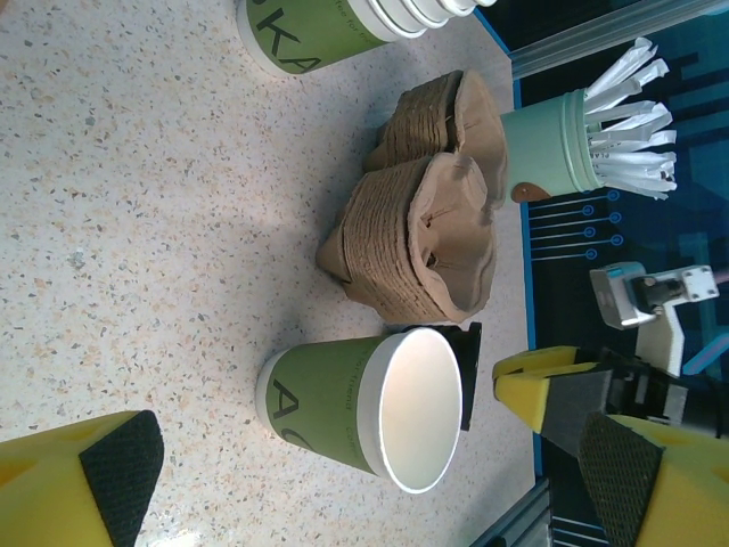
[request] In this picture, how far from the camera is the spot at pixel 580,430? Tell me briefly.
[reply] Maybe 26.5 centimetres.
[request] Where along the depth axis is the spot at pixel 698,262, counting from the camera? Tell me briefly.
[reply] 63.4 centimetres or so.
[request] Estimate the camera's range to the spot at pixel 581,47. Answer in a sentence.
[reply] It's roughly 74.1 centimetres from the lens.
